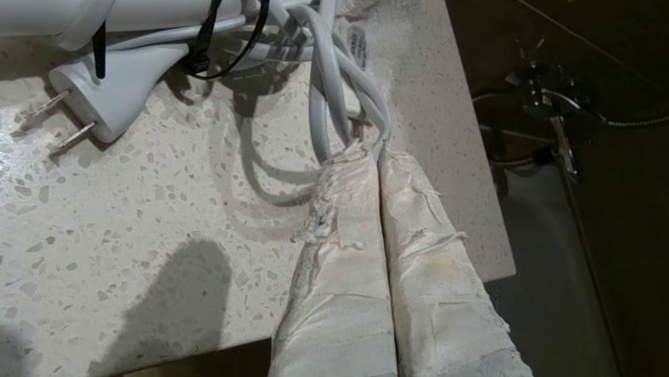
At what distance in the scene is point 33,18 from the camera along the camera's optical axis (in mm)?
144

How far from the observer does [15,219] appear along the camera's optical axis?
159mm

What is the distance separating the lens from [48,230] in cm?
16.5

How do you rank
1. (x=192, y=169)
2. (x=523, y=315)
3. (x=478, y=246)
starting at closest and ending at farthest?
(x=192, y=169) → (x=478, y=246) → (x=523, y=315)

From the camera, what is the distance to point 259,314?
21.3 cm

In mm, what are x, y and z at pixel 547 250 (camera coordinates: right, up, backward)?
(437, -128, -1022)

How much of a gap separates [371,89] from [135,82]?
0.463 feet

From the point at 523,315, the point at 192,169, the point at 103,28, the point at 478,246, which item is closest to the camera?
the point at 103,28

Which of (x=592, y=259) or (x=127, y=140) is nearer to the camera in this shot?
(x=127, y=140)

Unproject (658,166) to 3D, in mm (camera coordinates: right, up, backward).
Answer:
(695, 48, -1065)

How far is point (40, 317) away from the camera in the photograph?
15.6 centimetres

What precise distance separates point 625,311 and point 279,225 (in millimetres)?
1137

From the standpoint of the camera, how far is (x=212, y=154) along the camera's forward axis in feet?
0.715

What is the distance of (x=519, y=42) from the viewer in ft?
2.159

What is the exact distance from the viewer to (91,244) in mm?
173

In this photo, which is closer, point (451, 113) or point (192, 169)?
point (192, 169)

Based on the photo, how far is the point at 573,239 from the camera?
1.117m

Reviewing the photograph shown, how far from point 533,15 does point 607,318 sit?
831mm

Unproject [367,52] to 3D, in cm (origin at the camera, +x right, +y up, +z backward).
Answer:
(2.0, 8.3, -30.6)

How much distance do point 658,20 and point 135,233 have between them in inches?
29.05

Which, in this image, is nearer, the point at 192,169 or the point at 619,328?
the point at 192,169

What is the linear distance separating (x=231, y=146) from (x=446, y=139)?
0.607ft

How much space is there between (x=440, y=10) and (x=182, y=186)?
29.2 cm
